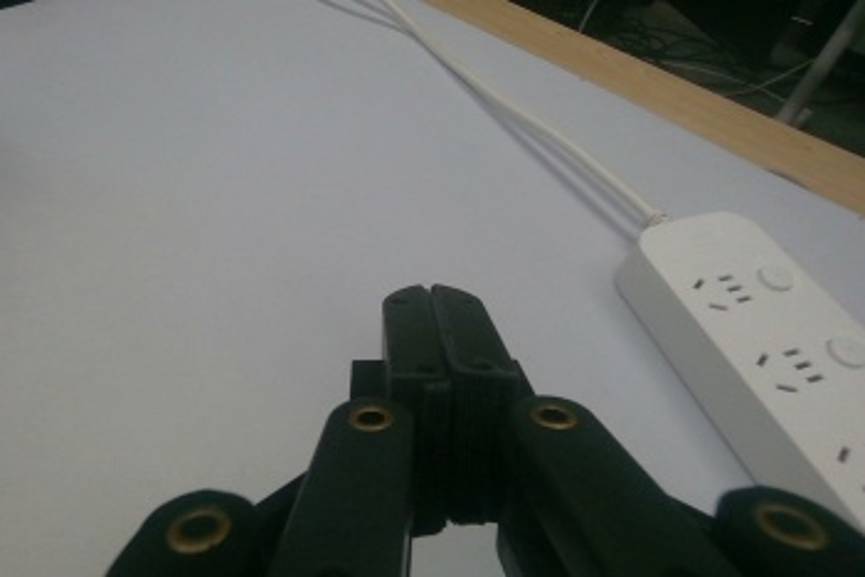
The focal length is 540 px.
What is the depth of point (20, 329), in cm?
25.8
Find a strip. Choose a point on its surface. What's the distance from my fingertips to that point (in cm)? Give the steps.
Where the fingertips would meet: pixel (411, 326), depth ≈ 11.2 cm
Strip: pixel (784, 358), depth ≈ 21.6 cm
Ahead = object depth − fingertip depth = 21.6 − 11.2 = 10.4 cm
Right of the fingertips ≈ 16.1 cm
Down from the fingertips ≈ 1.9 cm
Straight-line distance = √(ahead² + right² + down²) = √(10.4² + 16.1² + 1.9²) = 19.3 cm
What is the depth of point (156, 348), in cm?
25.3
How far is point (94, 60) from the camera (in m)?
0.409
